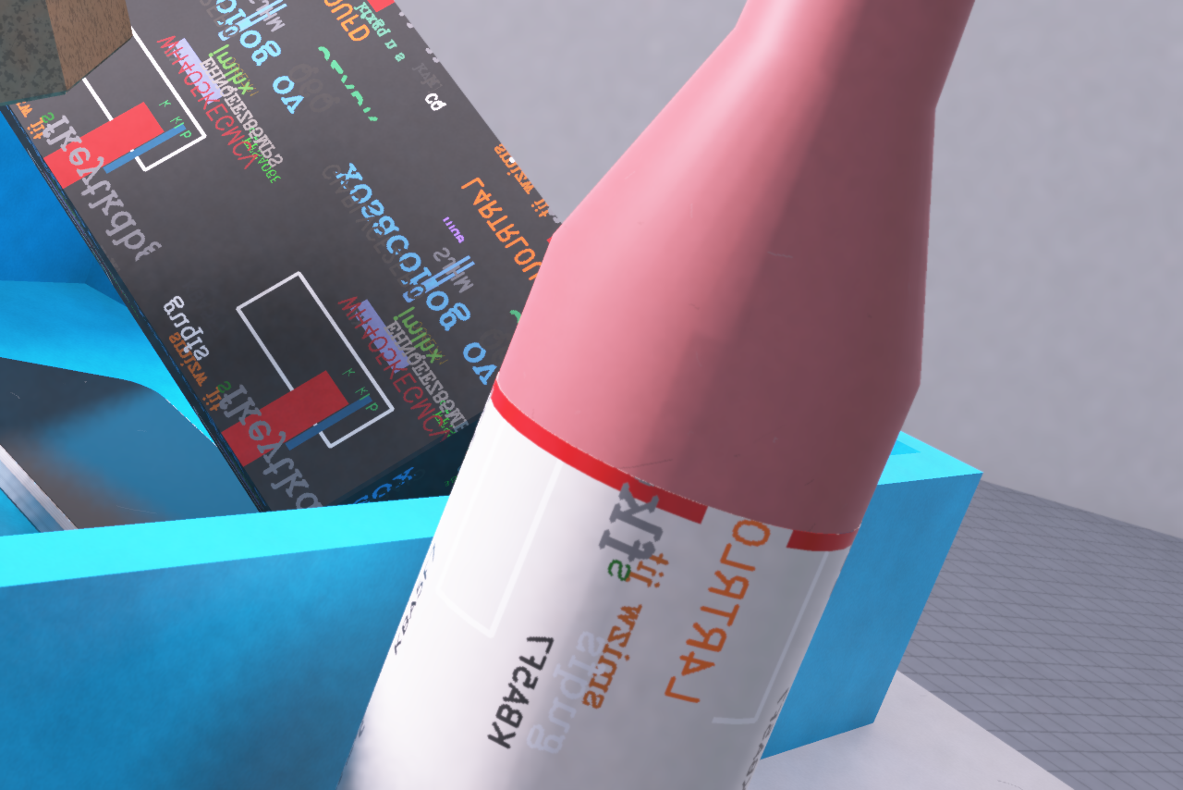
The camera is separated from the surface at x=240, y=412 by 57.6 centimetres.
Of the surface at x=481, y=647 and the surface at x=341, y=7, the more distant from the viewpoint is the surface at x=341, y=7.
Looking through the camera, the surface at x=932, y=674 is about 323.9 centimetres away.
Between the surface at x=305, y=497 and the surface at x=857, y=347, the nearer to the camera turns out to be the surface at x=857, y=347.
